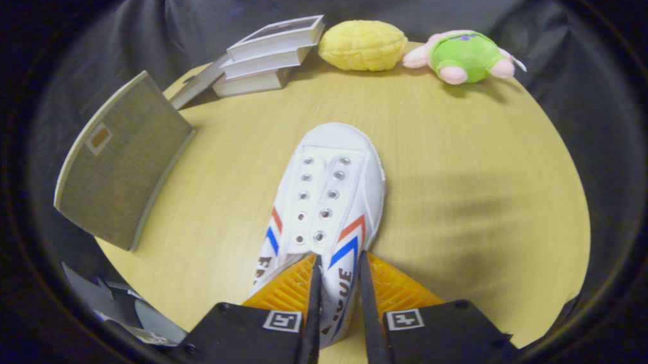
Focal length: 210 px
Depth reading at the point at x=369, y=42? Reply in plain English. Roughly 272 mm.
Are the camera and the point at x=248, y=211 separated by more than 180 mm? yes
How much further from the camera does the point at x=231, y=159 appear to be than the point at x=291, y=185? Reply in plain English. Roughly 95 mm farther from the camera.
Need the closer of the point at x=214, y=64 and the point at x=235, y=215 to the camera. Reply in plain English. Should be the point at x=235, y=215.
Tell me how far into the scene the point at x=494, y=174 sits, measured from the camera. Reply in plain English. That's 183 mm.
